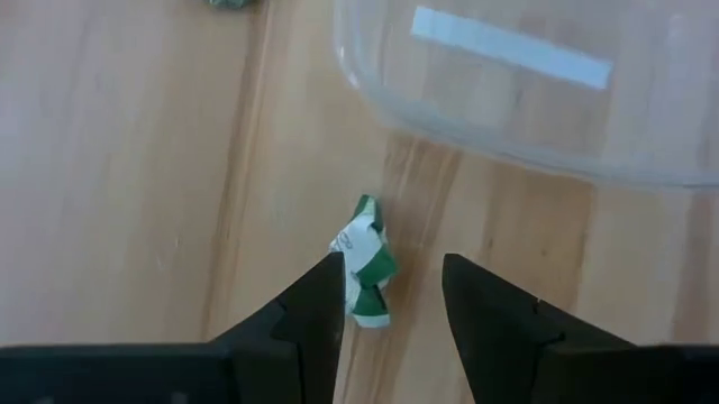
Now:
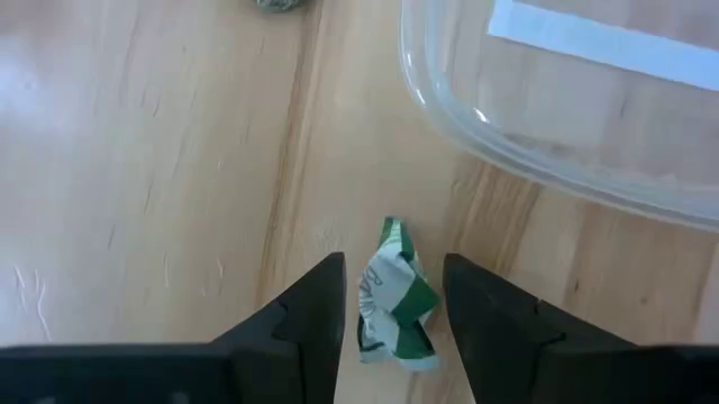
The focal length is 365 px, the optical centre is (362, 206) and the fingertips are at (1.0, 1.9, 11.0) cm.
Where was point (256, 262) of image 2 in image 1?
[211, 233]
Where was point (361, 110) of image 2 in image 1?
[303, 98]
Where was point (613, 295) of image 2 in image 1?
[520, 250]
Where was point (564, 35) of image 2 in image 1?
[472, 36]
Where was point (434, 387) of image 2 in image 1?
[373, 341]
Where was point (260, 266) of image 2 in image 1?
[215, 236]
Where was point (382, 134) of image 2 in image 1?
[322, 118]
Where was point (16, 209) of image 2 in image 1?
out of view
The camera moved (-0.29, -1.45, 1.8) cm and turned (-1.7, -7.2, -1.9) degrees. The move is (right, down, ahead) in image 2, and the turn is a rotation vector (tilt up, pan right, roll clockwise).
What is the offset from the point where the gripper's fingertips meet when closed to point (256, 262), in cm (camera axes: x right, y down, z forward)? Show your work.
Same point in image 1: (211, 233)
Lens distortion: small
With the camera's turn undone = (211, 233) rotated by (1.7, 7.2, 1.9) degrees = (262, 217)
Parallax in y = 217 - 262 = -45 px
Pixels from centre = 217 - 206 = 11 px
Depth = (focal length · move down - pixels from centre · move ahead) / parallax = (365 · (-1.45) - 11 · 1.8) / (-45) = (-529.25 - 19.8) / (-45) = -549.05 / (-45) = 12.2 cm
Right of the camera = (x - centre x) · depth / focal length = (256 - 362) · 12.2 / 365 = -3.5 cm
Down from the camera = (y - centre y) · depth / focal length = (262 - 206) · 12.2 / 365 = 1.9 cm
From the fingertips = (right, down, depth) - fingertips = (-3.5, 1.9, 12.2) - (1.0, 1.9, 11.0) = (-4.5, 0.0, 1.2) cm
Between the fingers? maybe
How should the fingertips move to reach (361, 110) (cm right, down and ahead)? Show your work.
Same point in image 1: (303, 98)
Lens distortion: small
With the camera's turn undone = (303, 98) rotated by (1.7, 7.2, 1.9) degrees = (353, 86)
Parallax in y = 86 - 110 = -24 px
Pixels from centre = 86 - 206 = -120 px
Depth = (focal length · move down - pixels from centre · move ahead) / parallax = (365 · (-1.45) - (-120) · 1.8) / (-24) = (-529.25 - (-216)) / (-24) = -313.25 / (-24) = 13.1 cm
Right of the camera = (x - centre x) · depth / focal length = (361 - 362) · 13.1 / 365 = 0.0 cm
Down from the camera = (y - centre y) · depth / focal length = (110 - 206) · 13.1 / 365 = -3.4 cm
From the fingertips = (right, down, depth) - fingertips = (0.0, -3.4, 13.1) - (1.0, 1.9, 11.0) = (-1.0, -5.3, 2.1) cm
Between the fingers? no
